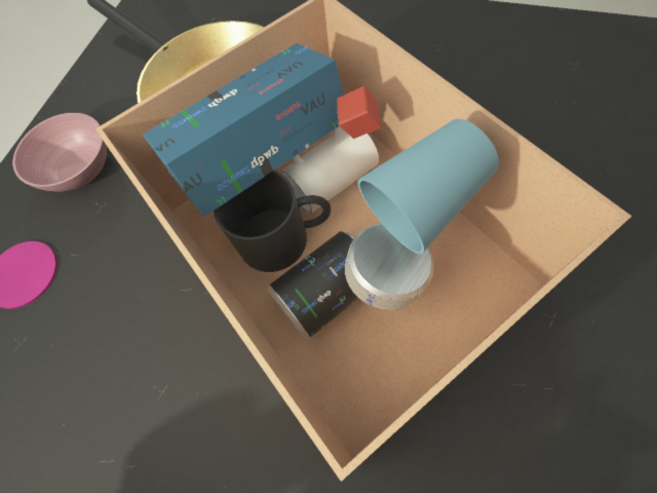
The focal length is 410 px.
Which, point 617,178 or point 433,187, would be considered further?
point 617,178

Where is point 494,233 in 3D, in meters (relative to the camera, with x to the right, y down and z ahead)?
(0.200, -0.015, 0.497)

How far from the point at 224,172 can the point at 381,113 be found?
234 mm

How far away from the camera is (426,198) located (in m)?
0.334

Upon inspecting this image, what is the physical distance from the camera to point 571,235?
0.392 m

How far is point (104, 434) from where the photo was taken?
0.459 m

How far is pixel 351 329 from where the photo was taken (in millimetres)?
480

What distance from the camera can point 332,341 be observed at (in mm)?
476

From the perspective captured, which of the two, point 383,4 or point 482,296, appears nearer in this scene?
point 482,296

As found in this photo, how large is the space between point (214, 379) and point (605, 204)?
426 millimetres

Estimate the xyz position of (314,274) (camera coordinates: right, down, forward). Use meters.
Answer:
(-0.015, 0.030, 0.433)

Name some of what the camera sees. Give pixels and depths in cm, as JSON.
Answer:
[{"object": "cup", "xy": [429, 183], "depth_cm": 33.5}, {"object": "bowl", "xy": [61, 153], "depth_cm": 62.8}, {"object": "mug", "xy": [331, 166], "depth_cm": 50.5}]

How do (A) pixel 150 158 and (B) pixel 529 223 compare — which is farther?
(A) pixel 150 158

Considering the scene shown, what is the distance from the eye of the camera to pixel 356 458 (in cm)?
27.5

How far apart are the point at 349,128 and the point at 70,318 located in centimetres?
41.9

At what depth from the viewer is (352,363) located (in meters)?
0.464

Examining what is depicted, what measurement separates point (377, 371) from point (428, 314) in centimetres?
8.8

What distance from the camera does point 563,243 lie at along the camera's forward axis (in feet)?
1.339
